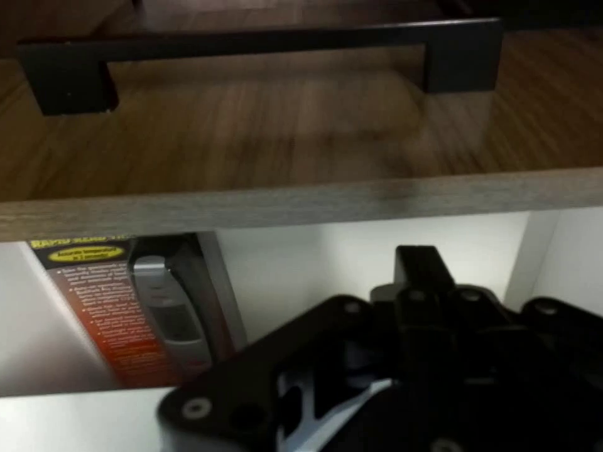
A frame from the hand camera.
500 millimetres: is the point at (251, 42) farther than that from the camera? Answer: No
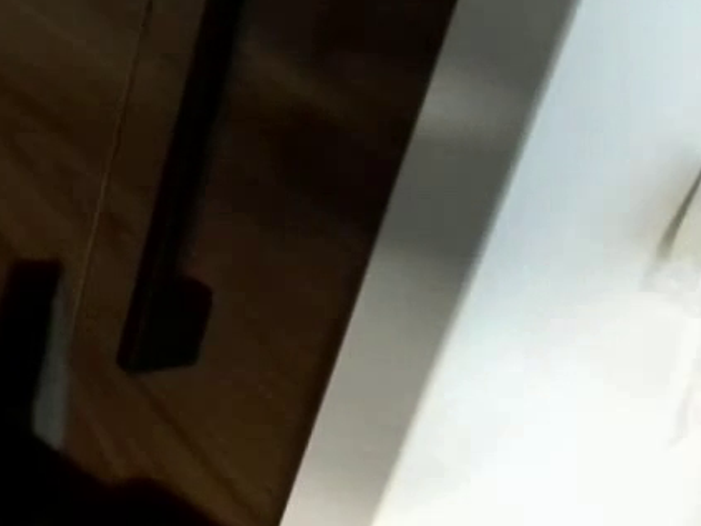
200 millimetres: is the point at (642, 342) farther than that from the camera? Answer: Yes
